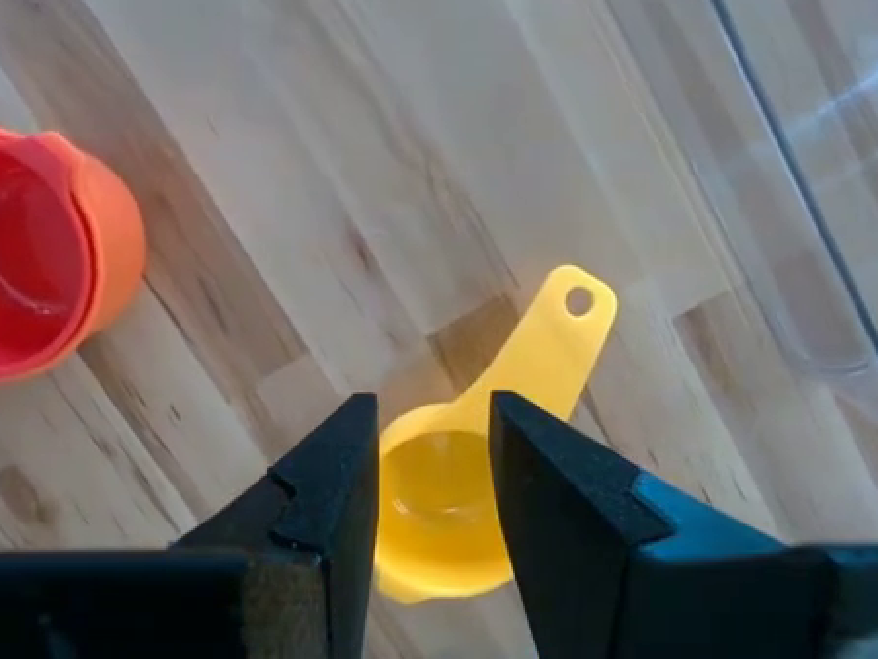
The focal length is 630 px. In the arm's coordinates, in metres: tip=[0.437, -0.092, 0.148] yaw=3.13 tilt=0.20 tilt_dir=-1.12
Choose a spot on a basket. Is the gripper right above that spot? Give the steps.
Basket: pixel (857, 190)
Spot straight below the gripper: (441, 288)
Error right in the image ≈ 0.160 m
Error up in the image ≈ 0.040 m
Image right, in the arm's axes = (cos(yaw), sin(yaw)) = (cos(3.13), sin(3.13)) = (-1.000, 0.012)
Image up, in the arm's axes = (-sin(yaw), cos(yaw)) = (-0.012, -1.000)
Move = error right * image right + error up * image up = 0.160 * (-1.000, 0.012) + 0.040 * (-0.012, -1.000) = (-0.160, -0.038) m
Goal = tip + move = (0.437, -0.092) + (-0.160, -0.038) = (0.277, -0.130) m
Distance to move = sqrt((-0.160)^2 + (-0.038)^2) = 0.164 m
Lined up (within 0.02 m)? 0.164 >= 0.02, so no
